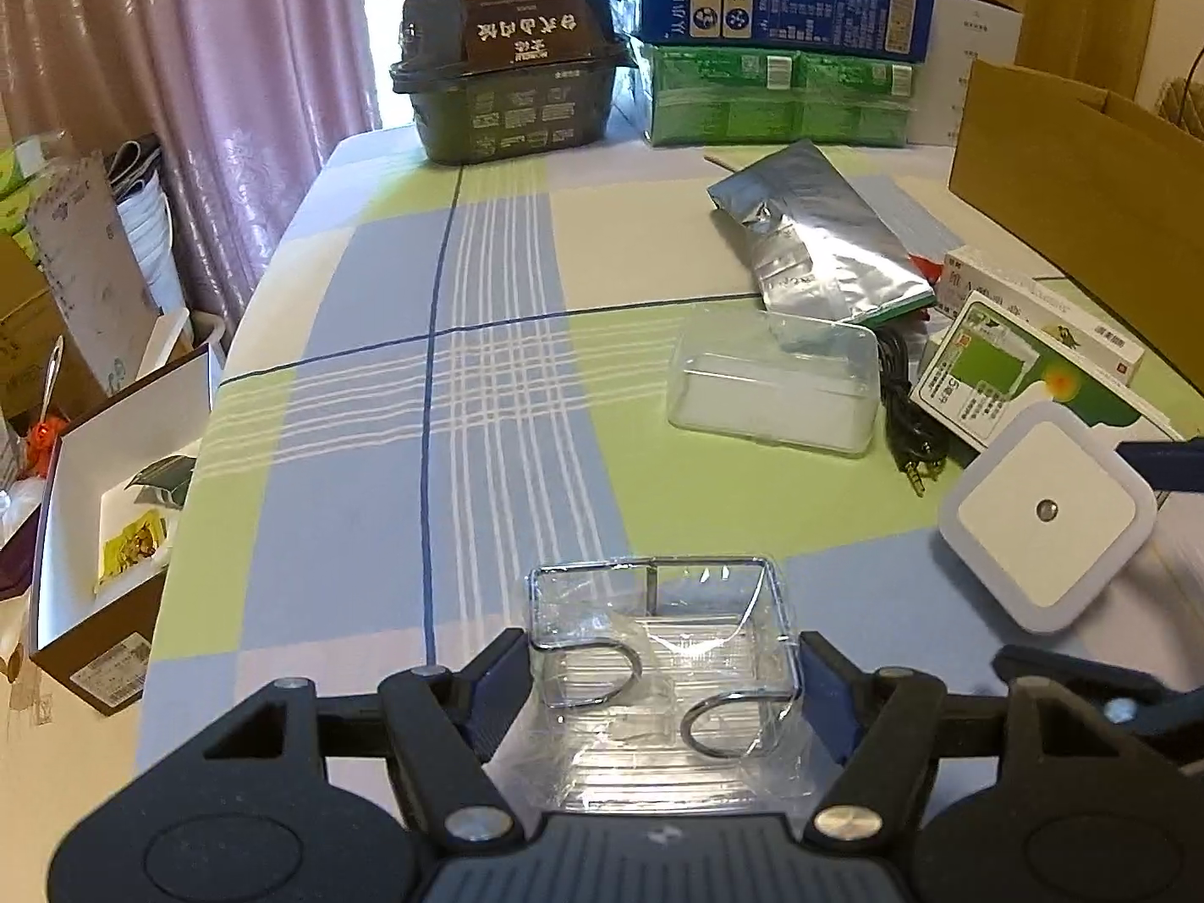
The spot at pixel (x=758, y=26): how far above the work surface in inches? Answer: 4.6
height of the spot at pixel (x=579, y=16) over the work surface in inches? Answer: 5.0
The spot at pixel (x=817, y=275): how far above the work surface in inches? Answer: 1.0
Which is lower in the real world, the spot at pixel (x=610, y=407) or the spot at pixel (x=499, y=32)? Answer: spot at pixel (x=610, y=407)
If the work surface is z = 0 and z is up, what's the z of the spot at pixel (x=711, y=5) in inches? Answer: 5.3
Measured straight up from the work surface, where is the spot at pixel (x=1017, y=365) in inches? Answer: 1.9
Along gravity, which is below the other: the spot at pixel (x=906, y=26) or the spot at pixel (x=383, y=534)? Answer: spot at pixel (x=383, y=534)
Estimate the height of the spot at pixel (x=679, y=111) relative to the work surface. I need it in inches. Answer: 1.4
